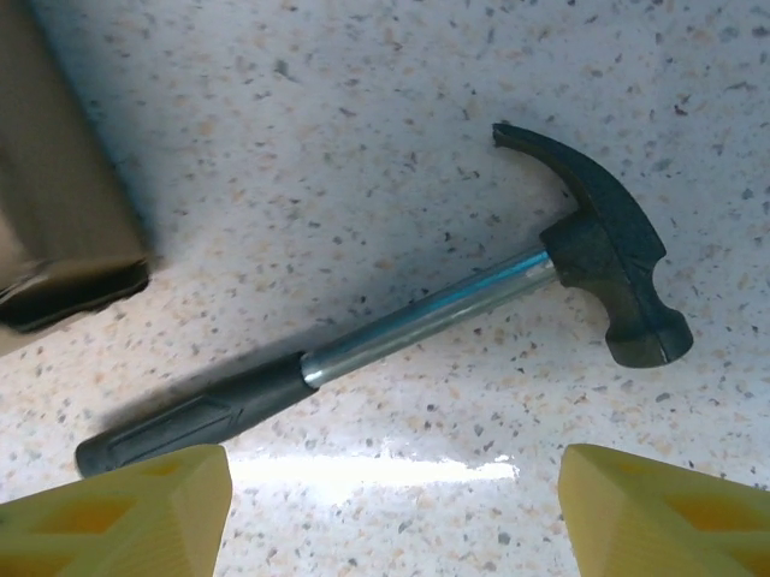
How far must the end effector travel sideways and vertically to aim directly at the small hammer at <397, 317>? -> 0.1cm right and 1.3cm up in the gripper frame.
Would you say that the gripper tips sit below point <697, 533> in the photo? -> No.
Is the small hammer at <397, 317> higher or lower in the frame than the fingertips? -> The small hammer at <397, 317> is higher in the frame.
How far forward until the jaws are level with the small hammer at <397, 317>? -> I'd say 3.7cm.
